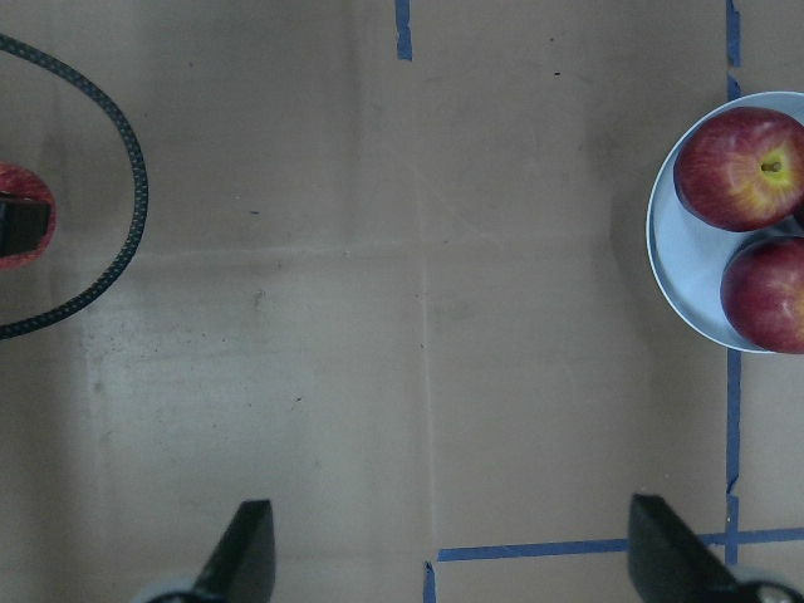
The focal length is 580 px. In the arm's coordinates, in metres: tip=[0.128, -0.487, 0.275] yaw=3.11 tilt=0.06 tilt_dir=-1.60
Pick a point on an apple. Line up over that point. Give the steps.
Apple: pixel (738, 172)
Where the gripper would land: (422, 366)
Gap right in the image ≈ 0.190 m
Gap up in the image ≈ 0.128 m
Image right, in the arm's axes = (cos(yaw), sin(yaw)) = (cos(3.11), sin(3.11)) = (-1.000, 0.032)
Image up, in the arm's axes = (-sin(yaw), cos(yaw)) = (-0.032, -1.000)
Move = gap right × image right + gap up × image up = 0.190 × (-1.000, 0.032) + 0.128 × (-0.032, -1.000) = (-0.194, -0.122) m
New position = tip + move = (0.128, -0.487) + (-0.194, -0.122) = (-0.066, -0.609) m
Distance to move = √((-0.194)² + (-0.122)²) = 0.229 m
Already lined up (within 0.02 m)? 0.229 ≥ 0.02, so no
